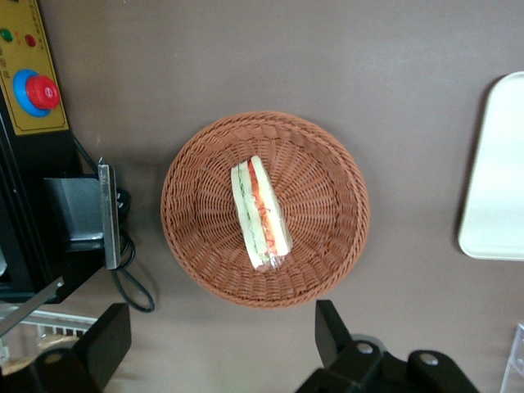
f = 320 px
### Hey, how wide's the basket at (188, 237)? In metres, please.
I'd put it at 0.291 metres.

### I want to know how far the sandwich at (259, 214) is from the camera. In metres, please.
About 0.406 metres from the camera.

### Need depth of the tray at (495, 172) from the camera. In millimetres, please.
Roughly 451 millimetres.

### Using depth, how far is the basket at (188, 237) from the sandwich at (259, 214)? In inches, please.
Close to 5.7 inches.

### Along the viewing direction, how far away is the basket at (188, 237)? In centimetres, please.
It's 48.9 centimetres away.

